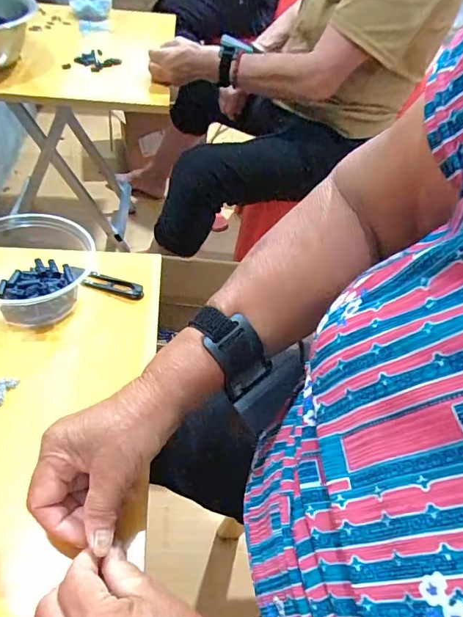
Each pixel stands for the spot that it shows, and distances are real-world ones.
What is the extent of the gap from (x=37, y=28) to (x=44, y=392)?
37.85 inches

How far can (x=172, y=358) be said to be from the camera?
0.990ft

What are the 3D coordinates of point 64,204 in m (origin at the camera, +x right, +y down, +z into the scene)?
(-0.533, -0.317, 1.389)

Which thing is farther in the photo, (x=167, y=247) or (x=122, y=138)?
(x=122, y=138)

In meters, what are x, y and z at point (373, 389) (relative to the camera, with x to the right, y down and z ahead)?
(0.066, 0.040, 0.209)

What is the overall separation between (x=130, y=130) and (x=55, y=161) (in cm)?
65.4

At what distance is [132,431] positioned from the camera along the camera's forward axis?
277 millimetres

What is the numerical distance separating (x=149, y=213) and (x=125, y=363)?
1105 mm

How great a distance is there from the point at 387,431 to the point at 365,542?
0.053m

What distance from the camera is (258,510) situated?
0.317 m

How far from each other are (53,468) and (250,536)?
160 millimetres

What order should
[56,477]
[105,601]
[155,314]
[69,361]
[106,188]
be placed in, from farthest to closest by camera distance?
[106,188], [155,314], [69,361], [56,477], [105,601]

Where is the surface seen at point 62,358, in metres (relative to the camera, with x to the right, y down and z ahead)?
(-0.172, 0.052, 0.424)

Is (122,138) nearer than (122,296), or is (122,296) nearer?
(122,296)

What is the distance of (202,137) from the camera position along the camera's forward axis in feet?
4.594

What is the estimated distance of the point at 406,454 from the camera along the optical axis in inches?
7.50

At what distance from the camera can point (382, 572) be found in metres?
0.185

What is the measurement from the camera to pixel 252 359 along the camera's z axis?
316mm

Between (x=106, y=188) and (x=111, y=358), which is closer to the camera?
(x=111, y=358)

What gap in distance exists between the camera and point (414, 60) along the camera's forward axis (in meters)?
0.923

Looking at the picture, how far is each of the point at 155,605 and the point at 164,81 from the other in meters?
0.903

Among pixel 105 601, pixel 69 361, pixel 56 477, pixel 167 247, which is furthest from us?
pixel 167 247

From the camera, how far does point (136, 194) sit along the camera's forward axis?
1487mm
